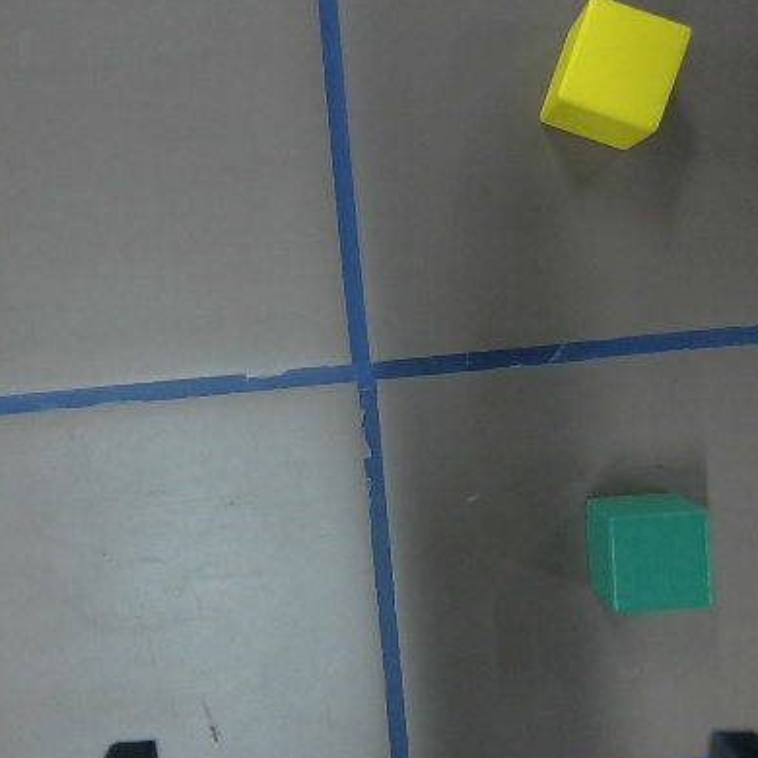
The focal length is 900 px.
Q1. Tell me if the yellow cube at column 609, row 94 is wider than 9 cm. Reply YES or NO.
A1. NO

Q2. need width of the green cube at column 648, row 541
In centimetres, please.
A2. around 5.9 cm

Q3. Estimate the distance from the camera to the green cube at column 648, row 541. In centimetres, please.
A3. around 43.9 cm

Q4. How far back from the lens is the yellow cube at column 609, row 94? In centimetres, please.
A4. around 41.4 cm

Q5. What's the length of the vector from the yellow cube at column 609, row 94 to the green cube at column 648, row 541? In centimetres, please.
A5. around 21.2 cm

